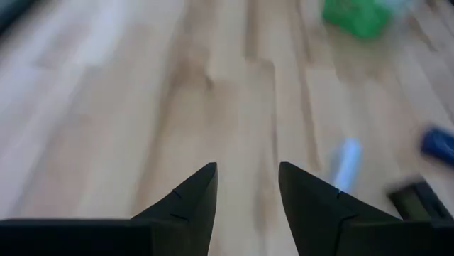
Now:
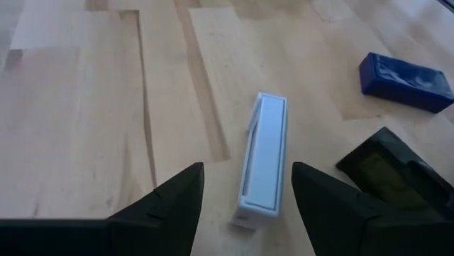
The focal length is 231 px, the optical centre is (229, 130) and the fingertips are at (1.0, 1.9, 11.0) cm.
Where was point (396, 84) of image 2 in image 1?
[445, 153]
